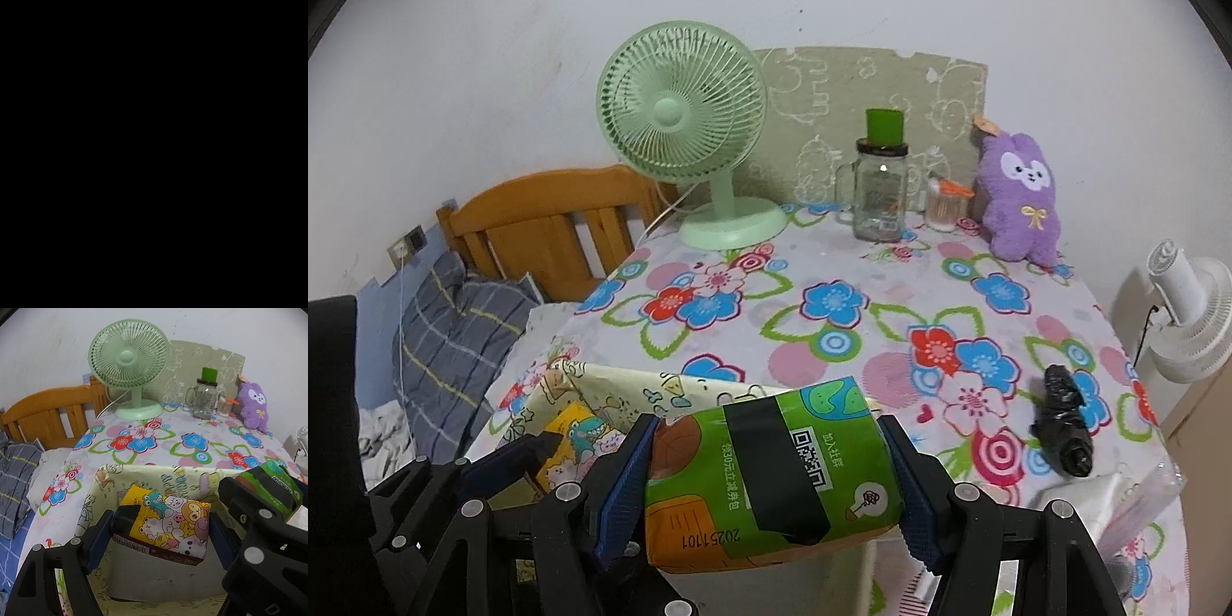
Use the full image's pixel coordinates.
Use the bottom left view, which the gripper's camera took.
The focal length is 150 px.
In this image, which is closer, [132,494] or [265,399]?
[132,494]

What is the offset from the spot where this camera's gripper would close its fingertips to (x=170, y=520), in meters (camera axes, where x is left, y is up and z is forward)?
(-0.007, 0.003, -0.028)

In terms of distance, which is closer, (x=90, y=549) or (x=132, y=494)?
(x=90, y=549)

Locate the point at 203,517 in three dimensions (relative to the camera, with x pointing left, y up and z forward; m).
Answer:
(-0.037, -0.041, 0.099)

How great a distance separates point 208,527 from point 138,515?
5.4cm

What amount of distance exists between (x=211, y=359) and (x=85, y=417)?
2.063ft

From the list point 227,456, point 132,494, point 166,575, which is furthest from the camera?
point 227,456

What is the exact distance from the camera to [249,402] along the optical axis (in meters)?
0.446

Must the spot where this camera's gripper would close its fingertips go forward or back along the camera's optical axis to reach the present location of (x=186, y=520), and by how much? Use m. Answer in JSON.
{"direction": "back", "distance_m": 0.029}

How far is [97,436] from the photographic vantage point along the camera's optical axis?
15.49 inches

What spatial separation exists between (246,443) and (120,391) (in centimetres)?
52.9

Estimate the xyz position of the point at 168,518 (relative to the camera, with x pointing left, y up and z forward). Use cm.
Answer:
(-1.1, -4.1, 10.0)

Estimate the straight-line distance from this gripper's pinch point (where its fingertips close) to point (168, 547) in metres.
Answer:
0.045

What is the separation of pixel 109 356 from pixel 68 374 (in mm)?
372

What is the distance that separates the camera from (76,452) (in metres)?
0.341

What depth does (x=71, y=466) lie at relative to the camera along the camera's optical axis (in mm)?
301

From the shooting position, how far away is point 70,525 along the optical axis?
0.196m

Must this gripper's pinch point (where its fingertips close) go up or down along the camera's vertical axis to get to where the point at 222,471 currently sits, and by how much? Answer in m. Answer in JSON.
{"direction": "up", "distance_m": 0.035}

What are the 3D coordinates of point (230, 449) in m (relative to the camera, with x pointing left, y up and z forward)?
(-0.206, 0.036, 0.357)

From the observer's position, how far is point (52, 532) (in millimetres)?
181

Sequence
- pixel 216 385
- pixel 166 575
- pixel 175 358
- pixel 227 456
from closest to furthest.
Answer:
pixel 166 575
pixel 227 456
pixel 216 385
pixel 175 358

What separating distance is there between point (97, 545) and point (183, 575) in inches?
5.40

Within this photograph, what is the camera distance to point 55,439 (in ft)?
2.322

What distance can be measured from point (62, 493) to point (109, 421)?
0.298 m

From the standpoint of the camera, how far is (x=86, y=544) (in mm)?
67

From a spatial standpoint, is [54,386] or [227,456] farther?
[54,386]

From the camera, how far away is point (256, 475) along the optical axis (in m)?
0.094
